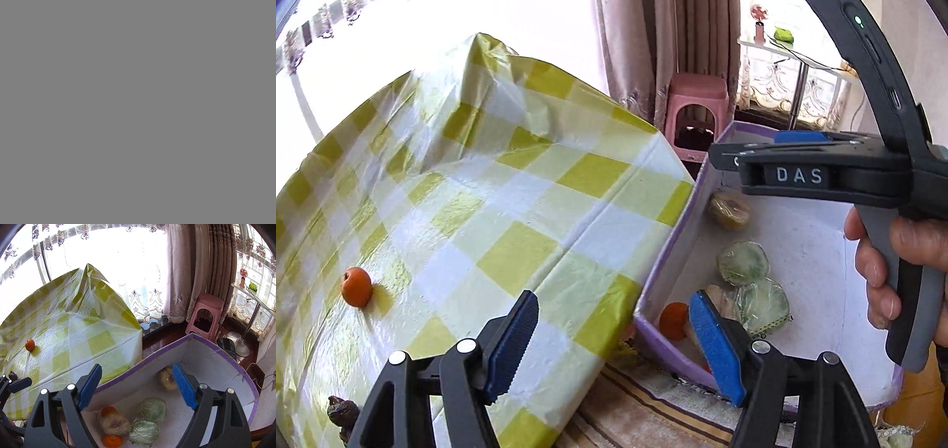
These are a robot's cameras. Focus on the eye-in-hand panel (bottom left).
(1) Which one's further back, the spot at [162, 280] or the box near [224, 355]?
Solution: The spot at [162, 280]
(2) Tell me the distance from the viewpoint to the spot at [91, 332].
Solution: Around 25.9 cm
